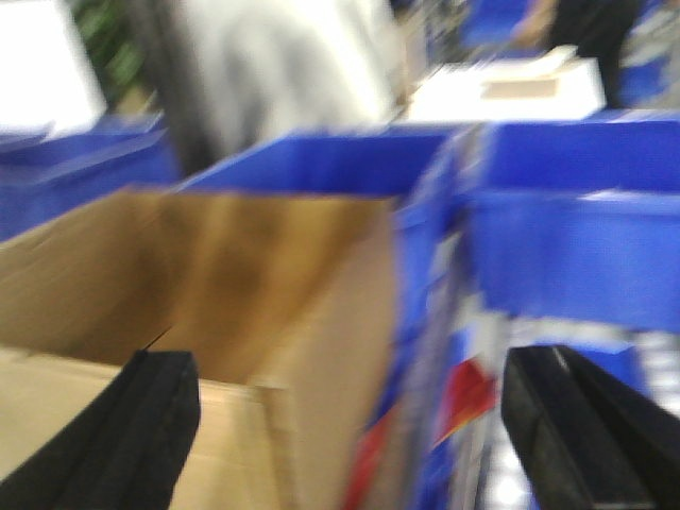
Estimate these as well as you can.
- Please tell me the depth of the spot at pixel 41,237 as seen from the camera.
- 49.6 centimetres.
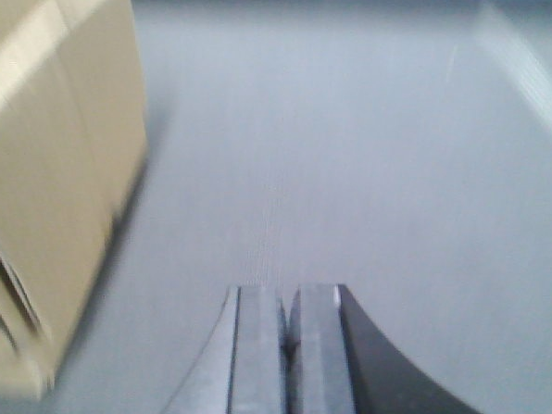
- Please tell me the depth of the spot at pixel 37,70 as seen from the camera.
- 26.9 centimetres.
